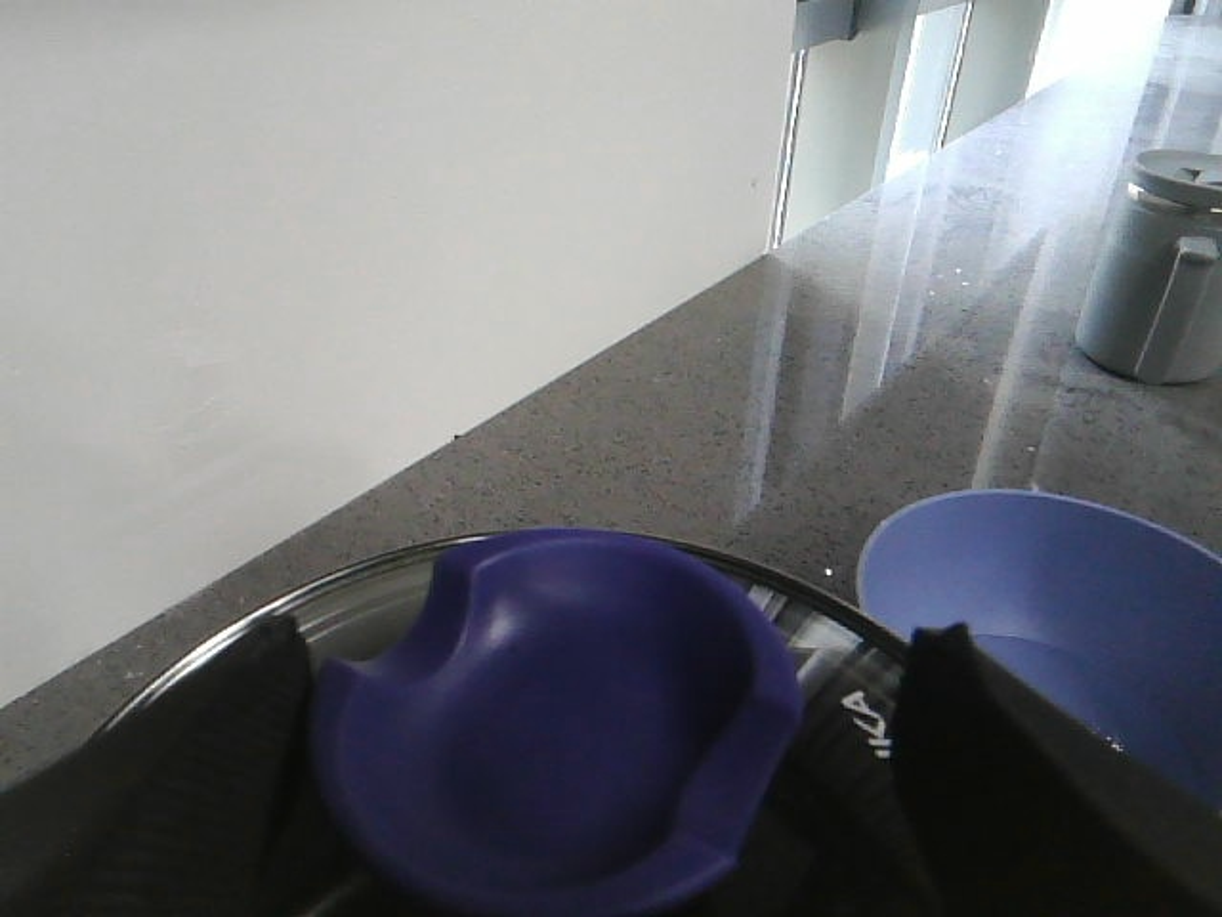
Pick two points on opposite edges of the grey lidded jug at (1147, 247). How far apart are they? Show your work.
Physical size ~ 14.2 cm
Edge pixels: (1147, 151), (1147, 383)
Size in the image = 383 - 151 = 232 px
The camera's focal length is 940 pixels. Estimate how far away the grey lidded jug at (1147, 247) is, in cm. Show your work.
Distance from the camera = focal length * physical size / size in the image = 940 * 14.2 / 232 = 57.5 cm
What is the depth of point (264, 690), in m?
0.100
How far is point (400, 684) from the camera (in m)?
0.121
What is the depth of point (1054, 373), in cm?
60.3
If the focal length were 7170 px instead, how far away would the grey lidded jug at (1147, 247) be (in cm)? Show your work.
Distance from the camera = focal length * physical size / size in the image = 7170 * 14.2 / 232 = 438.9 cm
